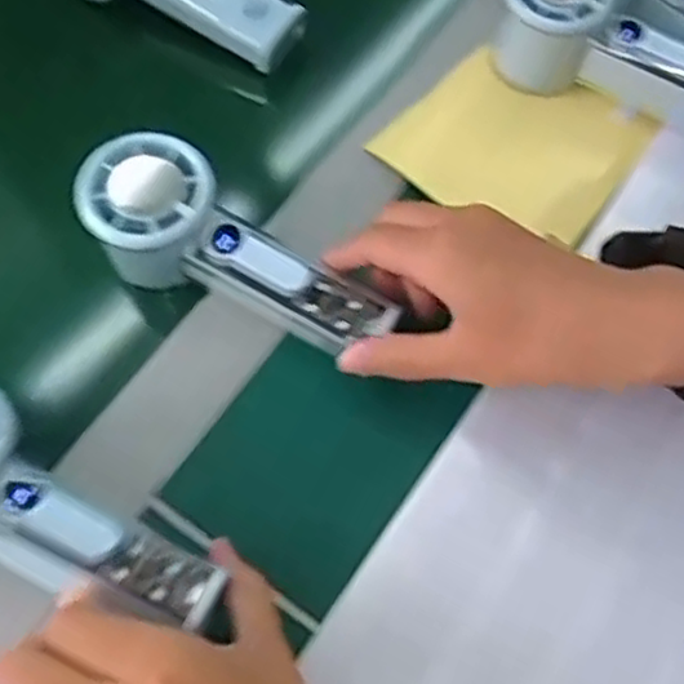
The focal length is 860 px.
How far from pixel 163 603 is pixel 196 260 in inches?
5.72

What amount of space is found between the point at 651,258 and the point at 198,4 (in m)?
0.279

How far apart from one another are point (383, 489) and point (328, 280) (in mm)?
119

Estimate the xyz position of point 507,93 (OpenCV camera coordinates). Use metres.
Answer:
(0.092, -0.138, 0.460)

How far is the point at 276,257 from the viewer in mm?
390

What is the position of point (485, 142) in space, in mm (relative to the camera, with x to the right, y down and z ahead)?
(80, -111, 465)

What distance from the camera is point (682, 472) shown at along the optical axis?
0.378m

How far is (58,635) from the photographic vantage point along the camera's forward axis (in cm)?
31.5

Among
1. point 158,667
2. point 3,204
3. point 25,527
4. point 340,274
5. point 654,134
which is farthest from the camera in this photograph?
point 3,204

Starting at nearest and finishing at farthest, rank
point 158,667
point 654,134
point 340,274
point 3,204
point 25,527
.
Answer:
point 158,667
point 25,527
point 340,274
point 654,134
point 3,204

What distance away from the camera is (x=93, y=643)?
0.311 metres

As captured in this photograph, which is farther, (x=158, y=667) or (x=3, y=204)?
(x=3, y=204)

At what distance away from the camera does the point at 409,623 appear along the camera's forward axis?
1.190ft

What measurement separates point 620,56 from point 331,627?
0.306 meters

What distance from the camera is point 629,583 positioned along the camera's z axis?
36.2 centimetres

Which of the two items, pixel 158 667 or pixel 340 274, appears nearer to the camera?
pixel 158 667

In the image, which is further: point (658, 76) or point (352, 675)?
point (658, 76)

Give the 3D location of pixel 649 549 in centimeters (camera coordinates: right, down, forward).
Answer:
(13.1, 8.7, 36.8)

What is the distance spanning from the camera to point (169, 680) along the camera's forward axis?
303 millimetres

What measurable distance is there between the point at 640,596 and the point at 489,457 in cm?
8.2

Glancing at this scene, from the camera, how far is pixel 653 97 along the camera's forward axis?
0.433 metres

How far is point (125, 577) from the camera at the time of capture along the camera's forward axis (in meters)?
0.349

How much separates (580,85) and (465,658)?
0.968ft
